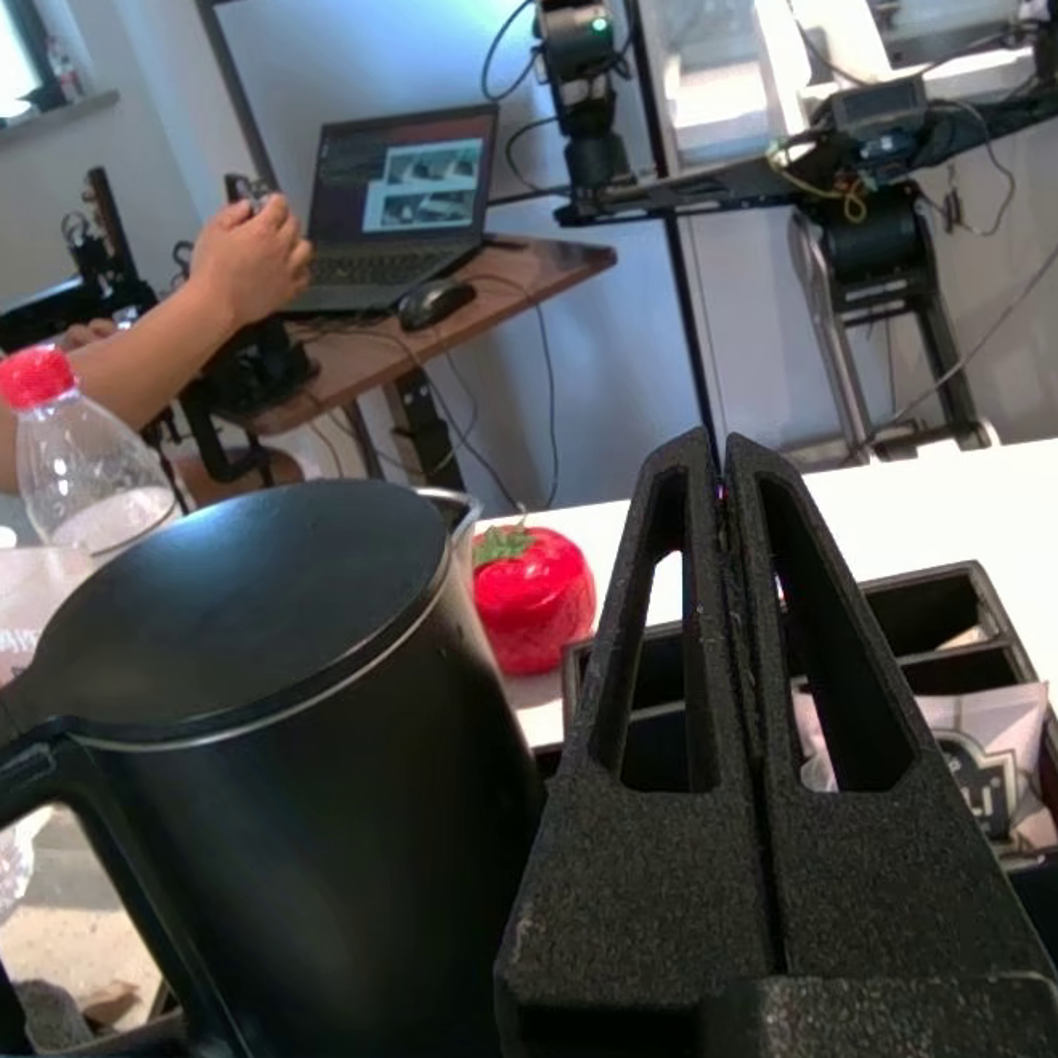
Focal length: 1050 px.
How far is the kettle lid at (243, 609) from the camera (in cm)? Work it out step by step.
Actual span ~ 12.2 cm
Edges: (3, 699), (447, 533)
Span in pixels = sqrt((447 - 3)**2 + (699 - 533)**2) = 474 px
Depth = focal length * actual span / span in pixels = 1050 * 12.2 / 474 = 27.0 cm
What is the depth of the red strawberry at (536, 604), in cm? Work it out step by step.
Actual span ~ 7.6 cm
Edges: (526, 527), (546, 672)
Span in pixels = sqrt((546 - 526)**2 + (672 - 527)**2) = 146 px
Depth = focal length * actual span / span in pixels = 1050 * 7.6 / 146 = 54.7 cm
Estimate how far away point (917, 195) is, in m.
1.384
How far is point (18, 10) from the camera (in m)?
3.558
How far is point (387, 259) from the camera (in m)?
1.464
